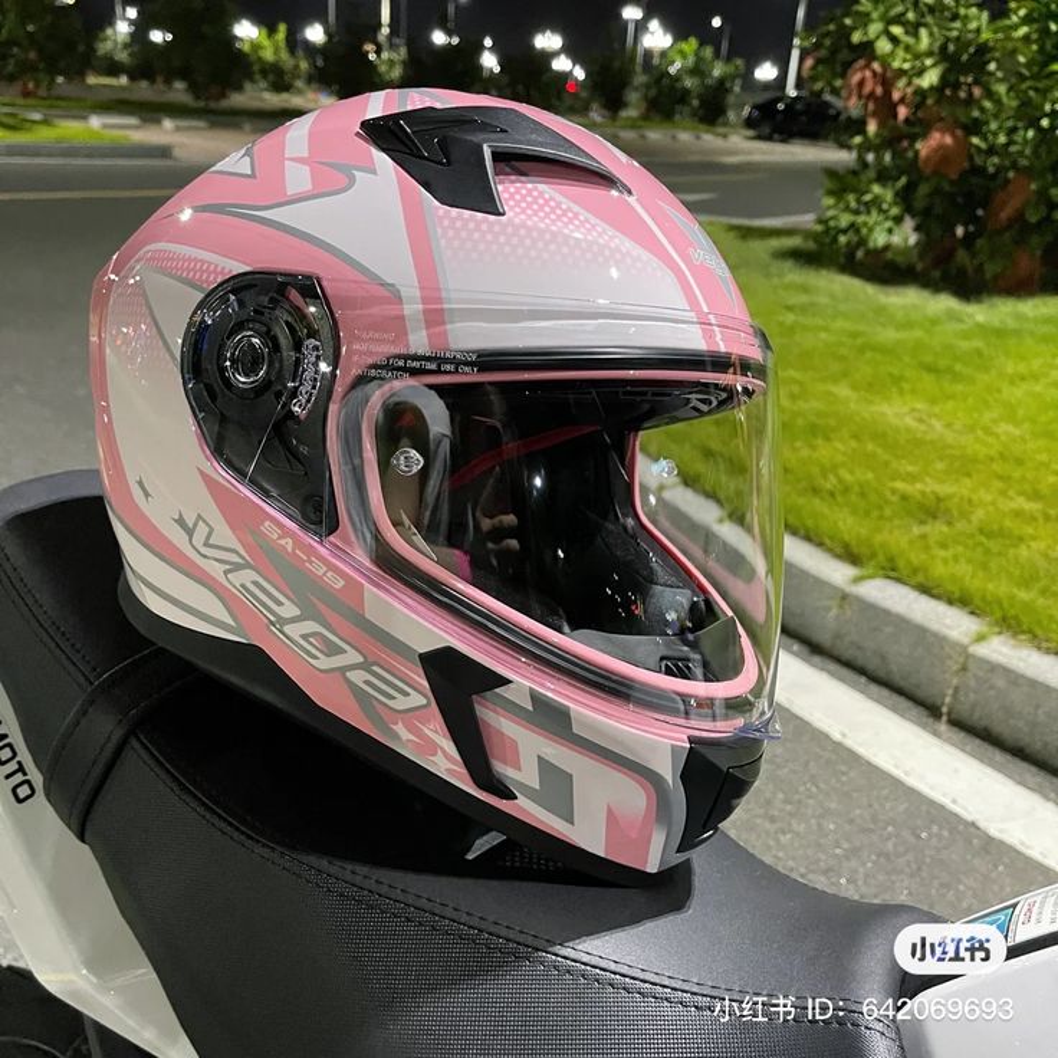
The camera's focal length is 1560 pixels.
**Question:** Tell me how far into the scene the helmet shell sits, measured from the camera.
**Answer:** around 23.1 inches

**Question:** Tell me how far into the scene the clear visor sits, measured from the camera.
**Answer:** around 26.3 inches

**Question:** Tell me how far into the scene pixel <170, 683> sits, measured from the camera.
**Answer:** around 25.1 inches

**Question:** Tell me how far into the scene the pink and white helmet located at <459, 465> sits, measured from the camera.
**Answer:** around 23.5 inches

**Question:** Tell me how far into the scene pixel <239, 626> sits, measured from the camera.
**Answer:** around 24.2 inches

**Question:** Tell me how far into the scene pixel <833, 825> sits, measured from the camera.
**Answer:** around 35.5 inches

**Question:** Give the depth of pixel <148, 318> relative to the camera.
**Answer:** around 24.3 inches

**Question:** I'd like to know the distance between the helmet shell located at <332, 578> and the clear visor located at <588, 523>.
**Answer:** around 5.1 inches

